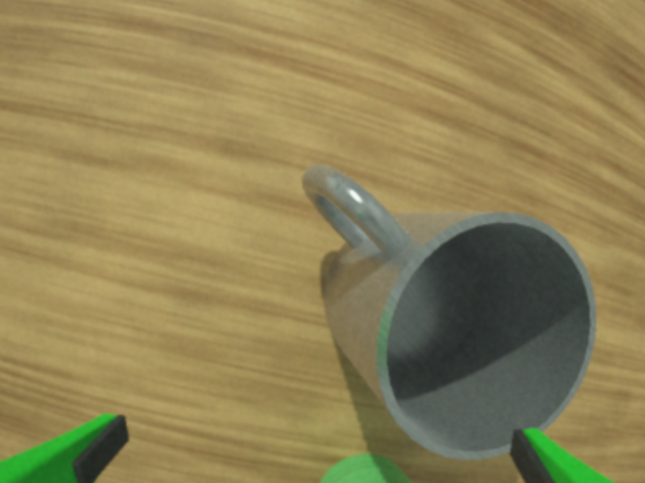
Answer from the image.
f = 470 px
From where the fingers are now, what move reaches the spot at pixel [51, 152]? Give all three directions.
12.8cm to the left, 8.4cm up, 8.3cm forward
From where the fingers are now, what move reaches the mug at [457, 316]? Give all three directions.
6.0cm to the right, 0.0cm up, 12.0cm forward
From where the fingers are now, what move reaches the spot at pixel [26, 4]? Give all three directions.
15.0cm to the left, 16.2cm up, 8.2cm forward
